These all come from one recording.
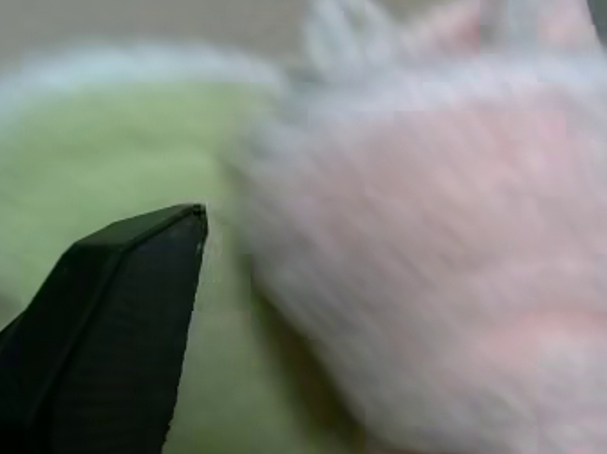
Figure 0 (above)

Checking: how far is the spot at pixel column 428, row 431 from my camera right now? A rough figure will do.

~89mm

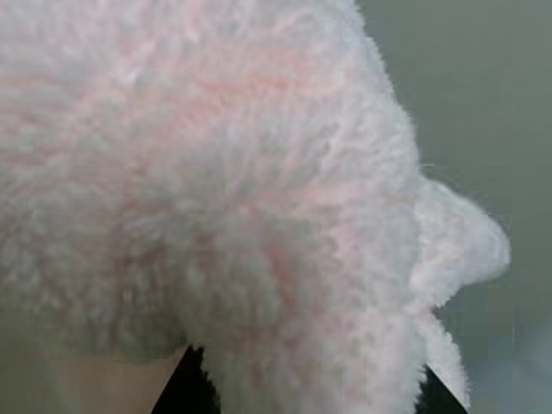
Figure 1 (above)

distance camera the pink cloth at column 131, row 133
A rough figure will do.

~66mm

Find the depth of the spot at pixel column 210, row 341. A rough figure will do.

~63mm

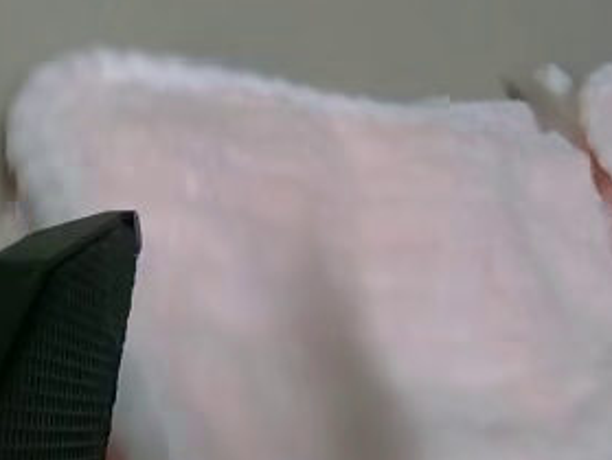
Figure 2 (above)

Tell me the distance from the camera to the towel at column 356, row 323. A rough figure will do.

~176mm

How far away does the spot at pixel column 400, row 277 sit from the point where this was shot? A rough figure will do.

~197mm

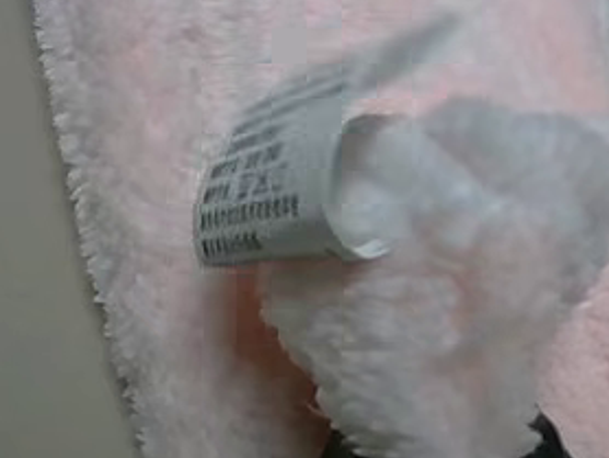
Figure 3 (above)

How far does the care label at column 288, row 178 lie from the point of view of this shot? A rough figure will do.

~70mm

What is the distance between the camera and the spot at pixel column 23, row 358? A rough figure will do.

~107mm

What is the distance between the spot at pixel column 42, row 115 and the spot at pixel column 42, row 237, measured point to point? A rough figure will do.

~17mm

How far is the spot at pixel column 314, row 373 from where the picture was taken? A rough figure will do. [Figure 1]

~60mm

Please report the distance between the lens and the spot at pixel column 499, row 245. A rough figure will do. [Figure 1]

~128mm

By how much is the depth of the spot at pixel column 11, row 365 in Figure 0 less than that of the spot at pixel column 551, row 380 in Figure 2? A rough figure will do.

141mm

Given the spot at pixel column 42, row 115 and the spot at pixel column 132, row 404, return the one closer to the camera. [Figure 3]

the spot at pixel column 132, row 404

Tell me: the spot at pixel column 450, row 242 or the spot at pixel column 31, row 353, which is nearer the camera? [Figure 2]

the spot at pixel column 31, row 353

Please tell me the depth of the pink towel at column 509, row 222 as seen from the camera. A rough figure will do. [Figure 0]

~83mm

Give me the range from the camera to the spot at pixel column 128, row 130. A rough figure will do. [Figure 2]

~173mm

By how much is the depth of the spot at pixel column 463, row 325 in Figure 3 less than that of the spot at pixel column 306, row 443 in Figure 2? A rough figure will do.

78mm

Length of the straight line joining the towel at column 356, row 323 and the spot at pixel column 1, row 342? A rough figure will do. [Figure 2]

~113mm

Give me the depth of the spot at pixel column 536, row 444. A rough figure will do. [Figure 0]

~82mm

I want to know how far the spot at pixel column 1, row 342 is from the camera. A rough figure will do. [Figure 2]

~69mm

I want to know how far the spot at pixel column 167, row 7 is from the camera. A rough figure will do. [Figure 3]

~107mm

